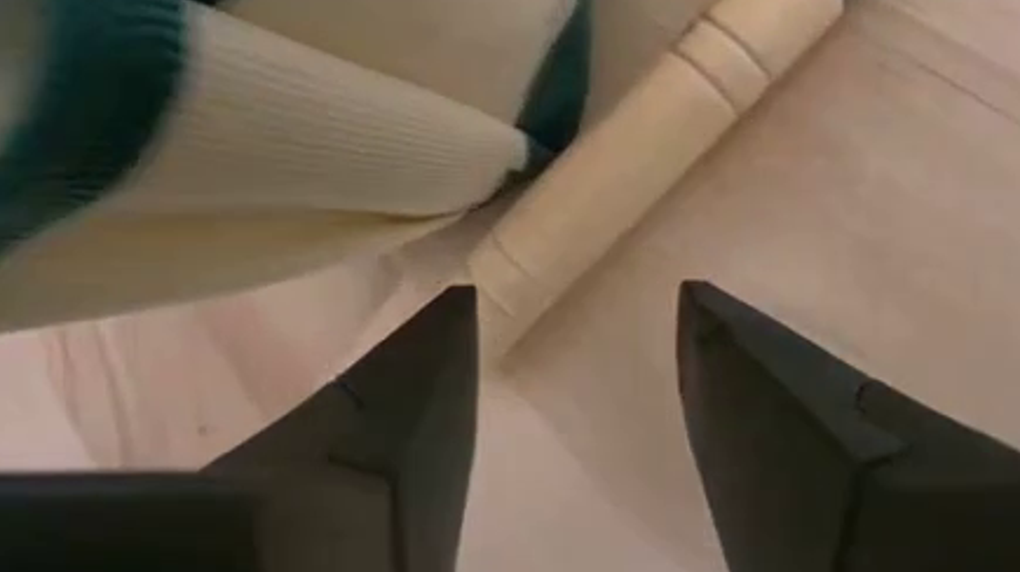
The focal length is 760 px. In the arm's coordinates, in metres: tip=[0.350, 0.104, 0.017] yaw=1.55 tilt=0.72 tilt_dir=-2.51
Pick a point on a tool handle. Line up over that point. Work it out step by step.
Tool handle: at (627, 160)
Spot straight below the gripper: (639, 316)
Error right in the picture ≈ 0.003 m
Error up in the picture ≈ 0.025 m
Picture right, in the arm's axes = (cos(yaw), sin(yaw)) = (cos(1.55), sin(1.55)) = (0.021, 1.000)
Picture up, in the arm's axes = (-sin(yaw), cos(yaw)) = (-1.000, 0.021)
Move = error right × picture right + error up × picture up = 0.003 × (0.021, 1.000) + 0.025 × (-1.000, 0.021) = (-0.025, 0.004) m
New position = tip + move = (0.350, 0.104) + (-0.025, 0.004) = (0.325, 0.108) m
Distance to move = √((-0.025)² + 0.004²) = 0.025 m
Lined up before the move (within 0.02 m)? 0.025 ≥ 0.02, so no
